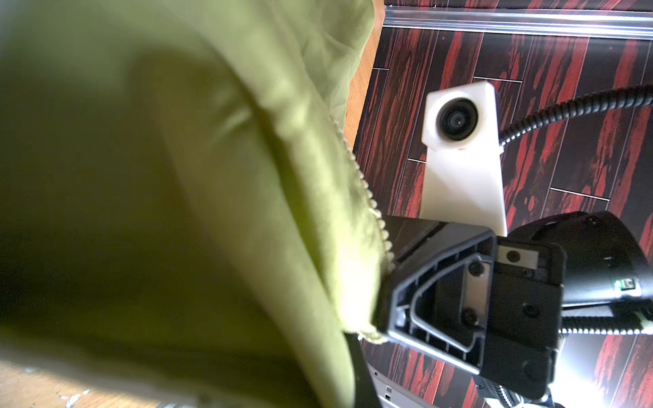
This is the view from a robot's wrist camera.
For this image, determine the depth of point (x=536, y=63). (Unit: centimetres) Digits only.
55.7
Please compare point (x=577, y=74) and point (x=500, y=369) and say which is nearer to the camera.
point (x=500, y=369)
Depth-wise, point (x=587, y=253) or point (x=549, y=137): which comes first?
point (x=587, y=253)
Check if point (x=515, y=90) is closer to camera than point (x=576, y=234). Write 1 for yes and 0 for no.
0
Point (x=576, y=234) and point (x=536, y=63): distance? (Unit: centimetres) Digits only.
61.5
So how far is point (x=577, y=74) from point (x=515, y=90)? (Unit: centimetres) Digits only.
12.5
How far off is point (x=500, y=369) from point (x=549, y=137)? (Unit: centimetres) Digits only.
65.7
